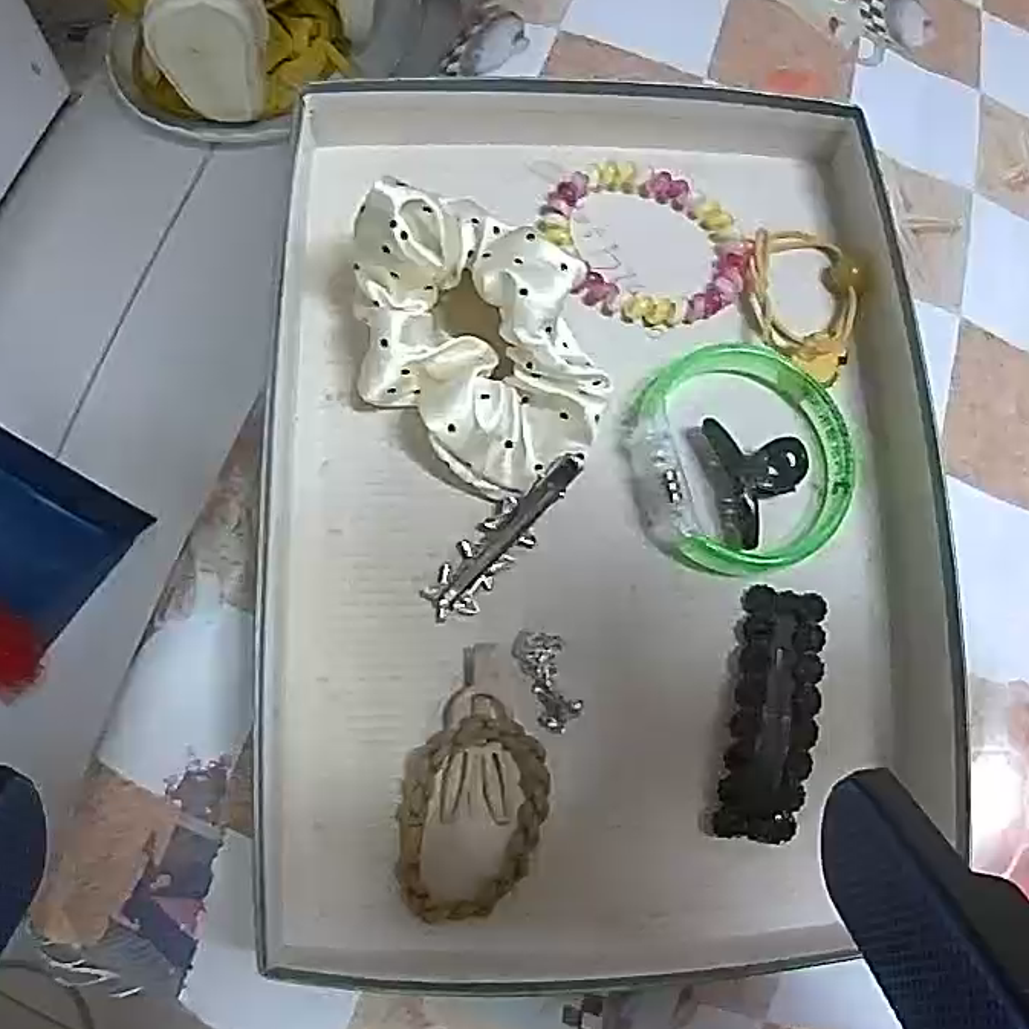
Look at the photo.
To carry something from the cream dotted scrunchie seen at (494,428) over to the black beaded hair clip seen at (774,725), which direction in the camera image does the arm travel, right or left?
(A) right
(B) left

A

From the camera's view, which of left or right makes the statement 'the black beaded hair clip seen at (774,725) lies to the ___ of the cream dotted scrunchie seen at (494,428)' true?
(A) right
(B) left

A

